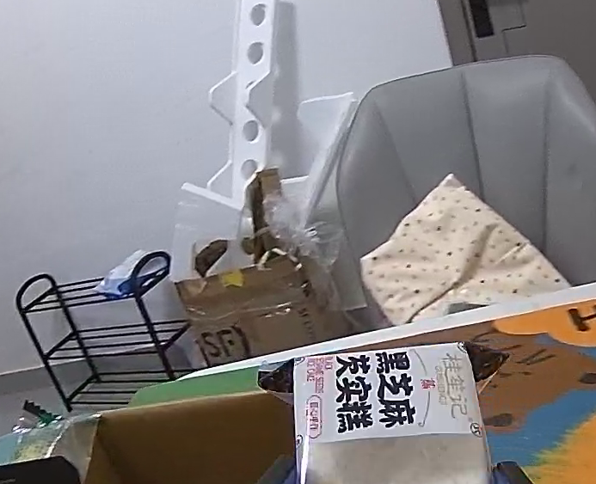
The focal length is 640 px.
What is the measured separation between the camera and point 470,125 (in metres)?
1.083

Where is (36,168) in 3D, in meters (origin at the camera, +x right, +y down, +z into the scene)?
(-0.970, -0.288, 2.237)

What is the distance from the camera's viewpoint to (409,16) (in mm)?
1815

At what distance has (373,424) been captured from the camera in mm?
135

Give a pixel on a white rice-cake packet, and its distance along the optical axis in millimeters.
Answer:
[391, 472], 126 millimeters

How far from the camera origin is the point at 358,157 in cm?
109.0

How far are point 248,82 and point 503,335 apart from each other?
151.8 centimetres

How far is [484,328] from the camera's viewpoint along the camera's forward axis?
0.517 m

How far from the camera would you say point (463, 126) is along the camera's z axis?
1.085 m

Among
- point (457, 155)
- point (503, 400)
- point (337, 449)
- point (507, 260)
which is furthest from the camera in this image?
point (457, 155)

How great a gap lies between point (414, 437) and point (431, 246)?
3.040 feet

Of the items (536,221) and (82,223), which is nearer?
(536,221)

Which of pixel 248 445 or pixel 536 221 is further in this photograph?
pixel 536 221

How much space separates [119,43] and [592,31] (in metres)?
1.479

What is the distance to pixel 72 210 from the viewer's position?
89.01 inches

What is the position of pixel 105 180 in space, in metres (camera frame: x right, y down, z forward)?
(-0.679, -0.226, 2.193)

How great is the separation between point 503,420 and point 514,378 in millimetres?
51

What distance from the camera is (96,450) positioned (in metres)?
0.336
